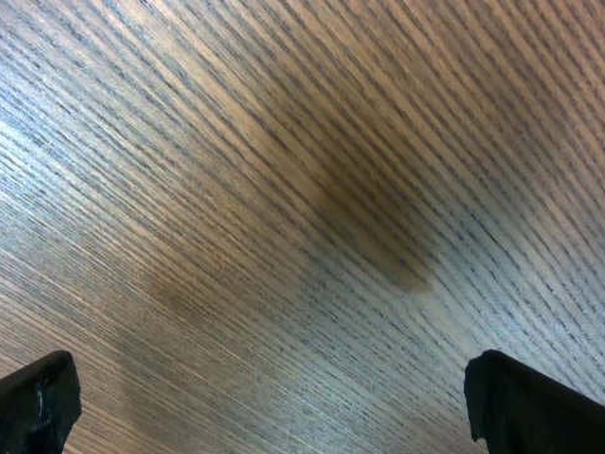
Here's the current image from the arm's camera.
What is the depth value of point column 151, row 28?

85 millimeters or so.

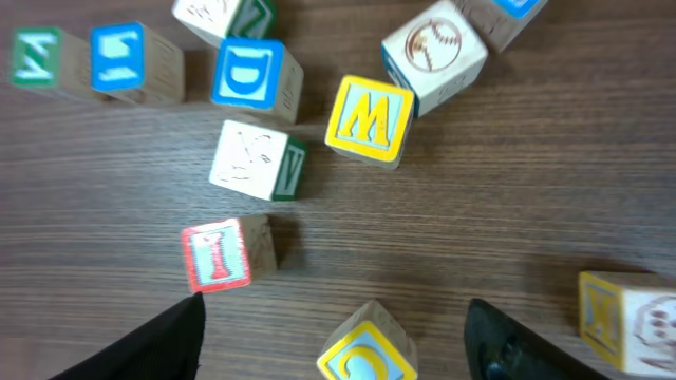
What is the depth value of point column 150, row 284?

191 millimeters or so.

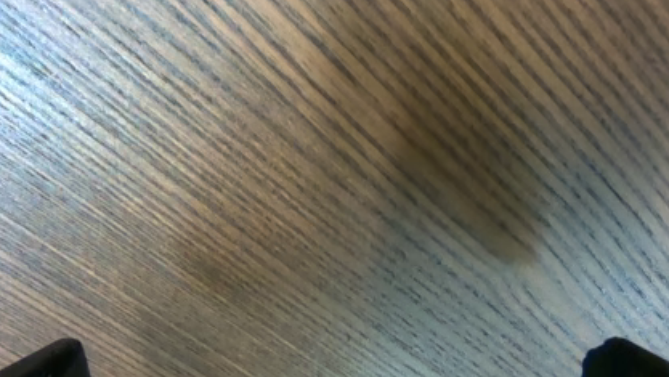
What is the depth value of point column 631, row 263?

109 millimeters or so.

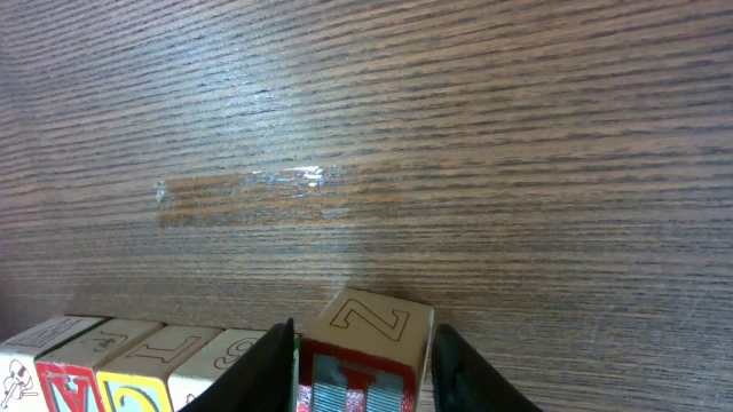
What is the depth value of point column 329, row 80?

106 millimeters or so.

